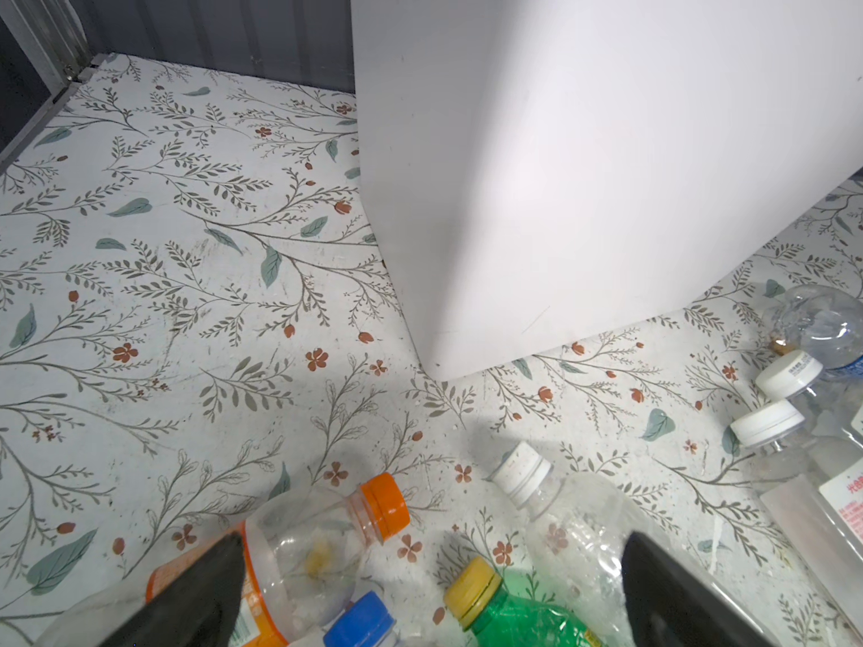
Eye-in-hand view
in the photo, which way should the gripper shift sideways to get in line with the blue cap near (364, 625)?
left
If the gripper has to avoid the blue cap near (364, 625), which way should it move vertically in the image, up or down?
up
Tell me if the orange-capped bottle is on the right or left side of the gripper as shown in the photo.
left
